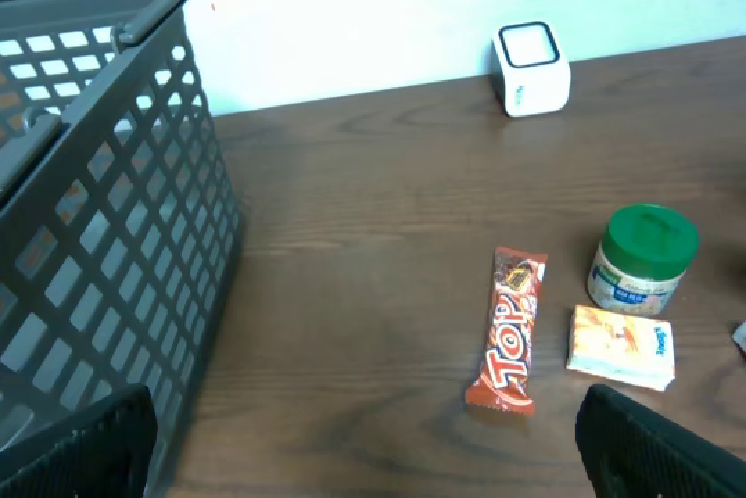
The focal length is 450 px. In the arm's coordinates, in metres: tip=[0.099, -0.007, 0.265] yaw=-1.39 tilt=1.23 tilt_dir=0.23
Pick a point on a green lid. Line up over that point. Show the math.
Green lid: at (651, 240)
Going straight down, the gripper lands: below the image
Error right in the image ≈ 0.208 m
Error up in the image ≈ 0.214 m
Image right, in the arm's axes = (cos(yaw), sin(yaw)) = (cos(-1.39), sin(-1.39)) = (0.180, -0.984)
Image up, in the arm's axes = (-sin(yaw), cos(yaw)) = (0.984, 0.180)
Move = error right · image right + error up · image up = 0.208 · (0.180, -0.984) + 0.214 · (0.984, 0.180) = (0.248, -0.166) m
Goal = tip + move = (0.099, -0.007) + (0.248, -0.166) = (0.347, -0.173) m
Distance to move = √(0.248² + (-0.166)²) = 0.298 m
Lined up to begin with (within 0.02 m)? 0.298 ≥ 0.02, so no
